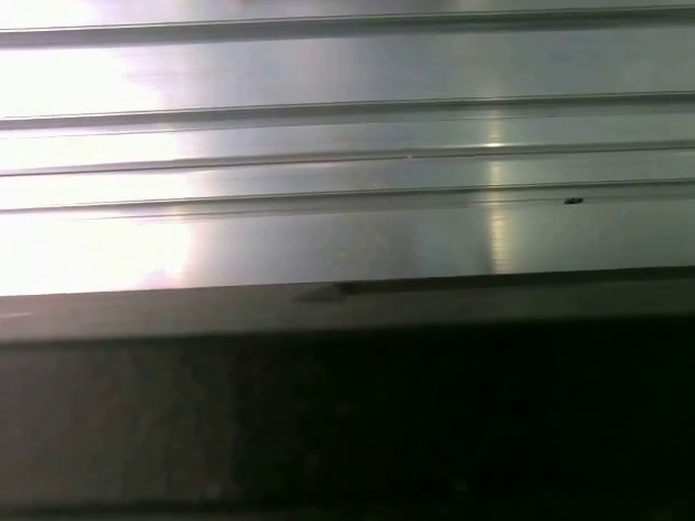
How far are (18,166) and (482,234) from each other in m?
0.217

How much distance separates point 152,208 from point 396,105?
0.402 ft

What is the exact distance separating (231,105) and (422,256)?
112 mm

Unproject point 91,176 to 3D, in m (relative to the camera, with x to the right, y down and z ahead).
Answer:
(-0.118, -0.039, 0.202)

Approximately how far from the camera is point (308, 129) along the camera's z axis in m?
0.202

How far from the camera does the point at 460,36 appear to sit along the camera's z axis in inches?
7.85

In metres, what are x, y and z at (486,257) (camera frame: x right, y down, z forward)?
(0.066, -0.001, 0.209)

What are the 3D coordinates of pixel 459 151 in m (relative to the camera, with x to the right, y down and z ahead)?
(0.052, -0.051, 0.205)

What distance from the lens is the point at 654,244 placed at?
0.210 meters

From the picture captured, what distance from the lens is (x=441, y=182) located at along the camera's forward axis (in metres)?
0.206

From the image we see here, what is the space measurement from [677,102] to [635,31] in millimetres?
39

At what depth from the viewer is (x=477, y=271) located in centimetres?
21.0

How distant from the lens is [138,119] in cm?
20.0

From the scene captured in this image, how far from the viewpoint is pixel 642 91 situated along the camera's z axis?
0.202 m

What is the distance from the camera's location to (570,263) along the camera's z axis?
210mm

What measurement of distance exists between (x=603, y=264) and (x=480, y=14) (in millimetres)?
131

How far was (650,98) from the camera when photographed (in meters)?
0.203

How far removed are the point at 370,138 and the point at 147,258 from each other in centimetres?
11.8
